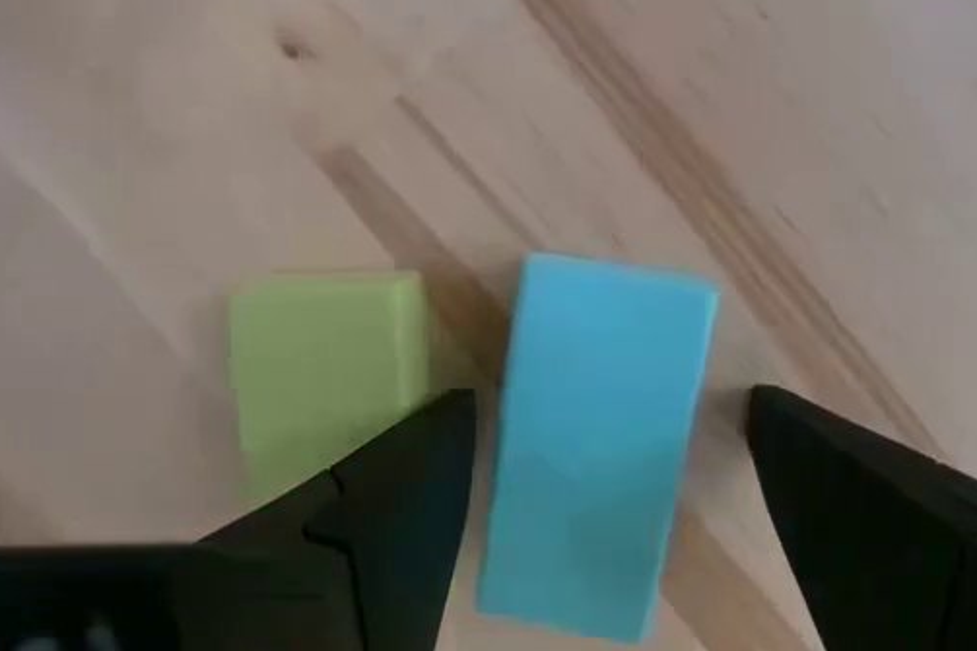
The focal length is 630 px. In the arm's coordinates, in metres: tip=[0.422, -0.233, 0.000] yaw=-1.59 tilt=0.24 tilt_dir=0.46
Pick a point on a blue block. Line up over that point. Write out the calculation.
Blue block: pixel (593, 445)
Going straight down, the gripper lands at: (623, 412)
Error right in the image ≈ -0.004 m
Error up in the image ≈ -0.002 m
Image right, in the arm's axes = (cos(yaw), sin(yaw)) = (cos(-1.59), sin(-1.59)) = (-0.019, -1.000)
Image up, in the arm's axes = (-sin(yaw), cos(yaw)) = (1.000, -0.019)
Move = error right · image right + error up · image up = -0.004 · (-0.019, -1.000) + (-0.002) · (1.000, -0.019) = (-0.002, 0.004) m
Goal = tip + move = (0.422, -0.233) + (-0.002, 0.004) = (0.420, -0.229) m
Length of the move = √((-0.002)² + 0.004²) = 0.004 m
Lined up before moving (within 0.02 m)? 0.004 < 0.02, so yes
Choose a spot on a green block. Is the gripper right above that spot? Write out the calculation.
Green block: pixel (327, 370)
Going straight down, the gripper lands at: (623, 412)
Error right in the image ≈ -0.046 m
Error up in the image ≈ 0.009 m
Image right, in the arm's axes = (cos(yaw), sin(yaw)) = (cos(-1.59), sin(-1.59)) = (-0.019, -1.000)
Image up, in the arm's axes = (-sin(yaw), cos(yaw)) = (1.000, -0.019)
Move = error right · image right + error up · image up = -0.046 · (-0.019, -1.000) + 0.009 · (1.000, -0.019) = (0.010, 0.046) m
Goal = tip + move = (0.422, -0.233) + (0.010, 0.046) = (0.432, -0.187) m
Length of the move = √(0.010² + 0.046²) = 0.047 m
Lined up (within 0.02 m)? 0.047 ≥ 0.02, so no
